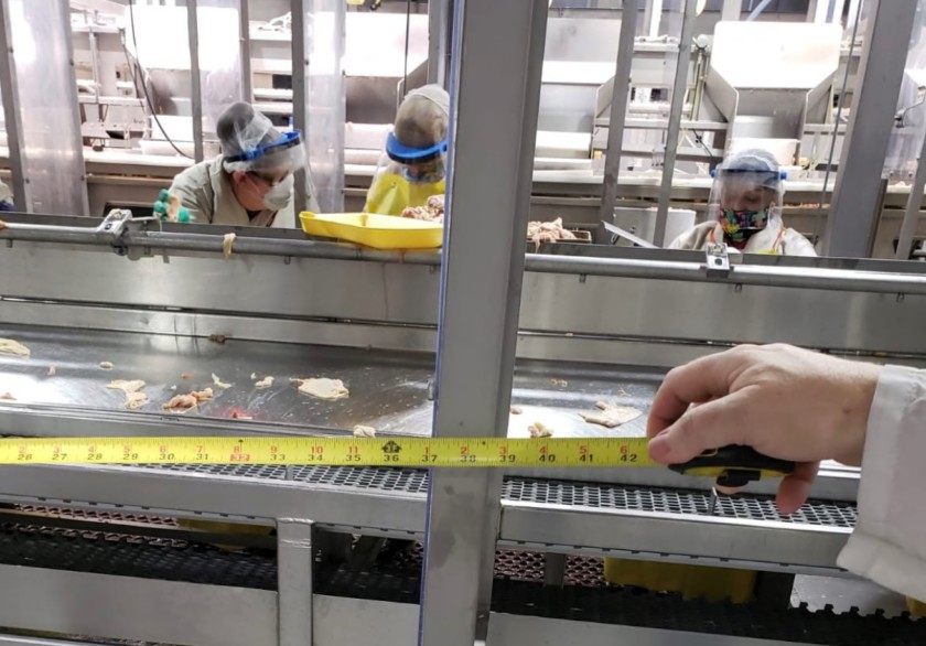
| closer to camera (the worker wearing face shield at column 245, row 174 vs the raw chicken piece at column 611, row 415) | the raw chicken piece |
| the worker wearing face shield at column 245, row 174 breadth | 41 cm |
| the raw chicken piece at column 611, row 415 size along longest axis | 10 cm |
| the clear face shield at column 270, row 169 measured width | 21 cm |
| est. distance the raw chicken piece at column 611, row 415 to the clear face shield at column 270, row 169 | 144 cm |
